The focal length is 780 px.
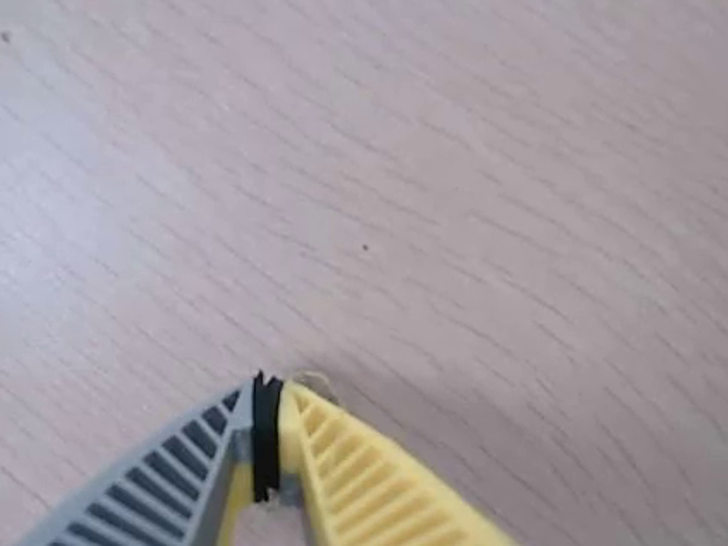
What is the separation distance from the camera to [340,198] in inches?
4.91

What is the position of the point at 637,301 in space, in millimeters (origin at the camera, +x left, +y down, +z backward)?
(-42, 4, -125)

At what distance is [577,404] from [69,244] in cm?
8.7

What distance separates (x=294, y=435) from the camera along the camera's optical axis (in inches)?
4.32

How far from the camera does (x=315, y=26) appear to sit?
12.2cm

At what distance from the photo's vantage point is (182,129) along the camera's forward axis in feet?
0.409

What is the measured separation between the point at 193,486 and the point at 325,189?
5.1cm

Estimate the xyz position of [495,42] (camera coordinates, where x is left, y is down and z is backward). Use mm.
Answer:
(-20, -35, -121)

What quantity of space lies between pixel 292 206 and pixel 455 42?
0.117 ft

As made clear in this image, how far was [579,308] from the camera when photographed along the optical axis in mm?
125

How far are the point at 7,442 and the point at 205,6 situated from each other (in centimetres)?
8.1

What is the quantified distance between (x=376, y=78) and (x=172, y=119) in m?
0.033

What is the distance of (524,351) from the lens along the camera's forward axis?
12.6 cm

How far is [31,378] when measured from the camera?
0.130 metres

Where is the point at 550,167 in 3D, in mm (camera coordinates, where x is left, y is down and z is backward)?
(-29, -16, -123)

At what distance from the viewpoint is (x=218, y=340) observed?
12.8cm

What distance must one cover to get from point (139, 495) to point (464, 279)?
60mm

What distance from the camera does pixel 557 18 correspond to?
12.1cm
